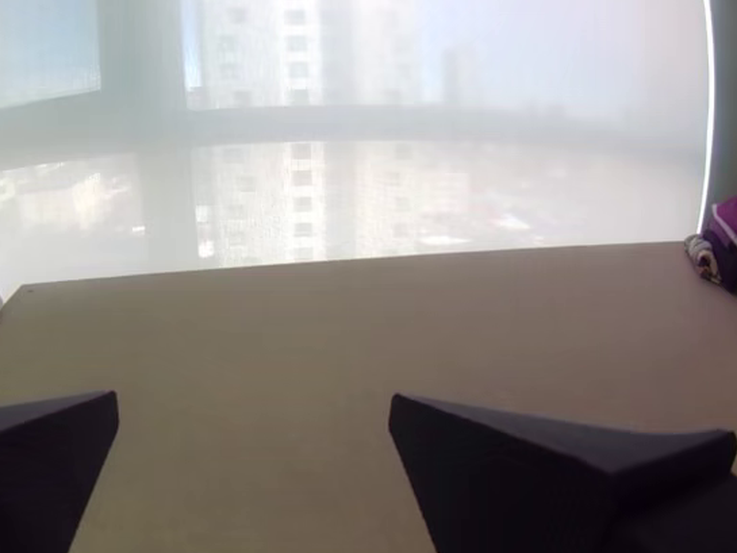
1. Work out how far point (231,194) is from the camera's viewpoint.
a. 114.2 cm b. 71.4 cm
b
2. From where this photo was taken, how far away is point (414,411)?
a. 10.1 cm b. 14.6 cm c. 6.9 cm d. 21.2 cm
a
3. depth of point (39,160)
a. 32.8 cm b. 107.4 cm c. 59.3 cm
c
